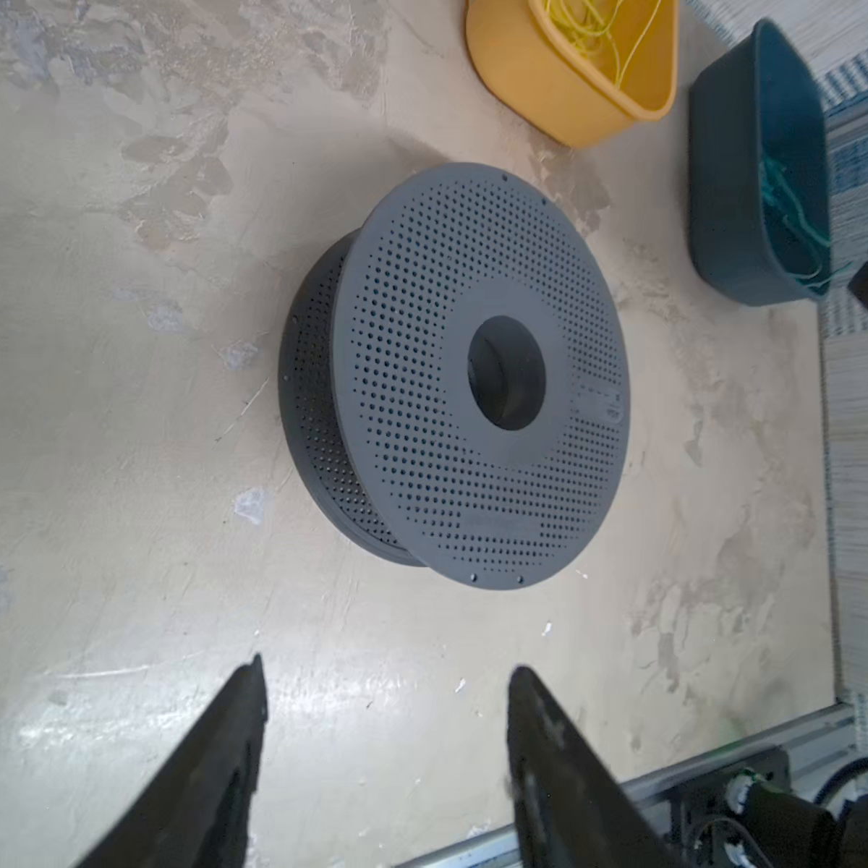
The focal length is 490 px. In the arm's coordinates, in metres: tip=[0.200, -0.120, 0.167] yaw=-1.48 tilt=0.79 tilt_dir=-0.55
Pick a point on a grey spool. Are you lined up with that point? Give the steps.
Grey spool: pixel (454, 387)
Going straight down, the gripper lands at: (205, 582)
Offset right in the picture ≈ 0.092 m
Offset up in the picture ≈ 0.084 m
Picture right, in the arm's axes = (cos(yaw), sin(yaw)) = (cos(-1.48), sin(-1.48)) = (0.091, -0.996)
Picture up, in the arm's axes = (-sin(yaw), cos(yaw)) = (0.996, 0.091)
Move = offset right × picture right + offset up × picture up = 0.092 × (0.091, -0.996) + 0.084 × (0.996, 0.091) = (0.092, -0.084) m
New position = tip + move = (0.200, -0.120) + (0.092, -0.084) = (0.292, -0.204) m
Length of the move = √(0.092² + (-0.084)²) = 0.125 m
Lined up (within 0.02 m)? 0.125 ≥ 0.02, so no
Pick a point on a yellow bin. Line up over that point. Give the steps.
Yellow bin: pixel (555, 85)
Going straight down, the gripper lands at: (205, 582)
Offset right in the picture ≈ 0.198 m
Offset up in the picture ≈ 0.289 m
Picture right, in the arm's axes = (cos(yaw), sin(yaw)) = (cos(-1.48), sin(-1.48)) = (0.091, -0.996)
Picture up, in the arm's axes = (-sin(yaw), cos(yaw)) = (0.996, 0.091)
Move = offset right × picture right + offset up × picture up = 0.198 × (0.091, -0.996) + 0.289 × (0.996, 0.091) = (0.306, -0.171) m
New position = tip + move = (0.200, -0.120) + (0.306, -0.171) = (0.506, -0.291) m
Length of the move = √(0.306² + (-0.171)²) = 0.351 m
Lined up already (within 0.02 m)? 0.351 ≥ 0.02, so no
